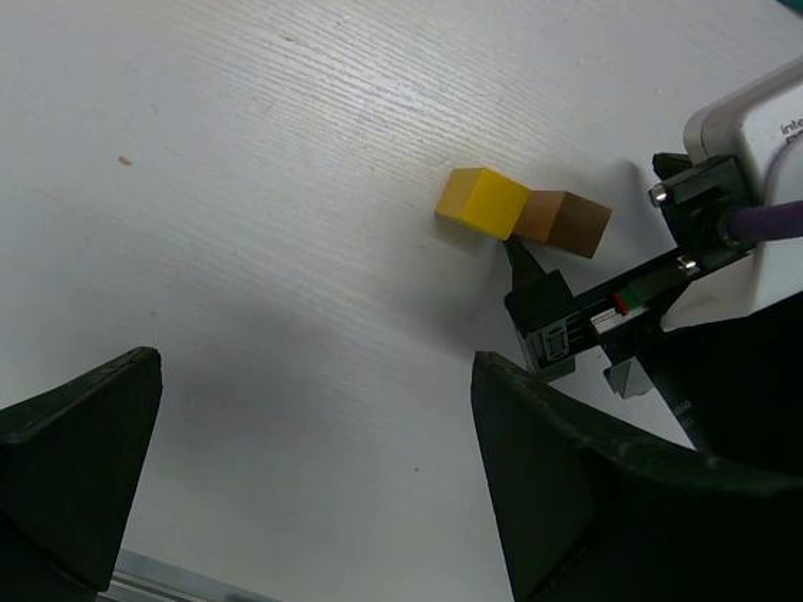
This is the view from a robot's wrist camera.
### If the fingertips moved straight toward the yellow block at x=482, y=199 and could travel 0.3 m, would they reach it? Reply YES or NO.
YES.

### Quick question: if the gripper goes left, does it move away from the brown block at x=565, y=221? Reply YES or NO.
YES.

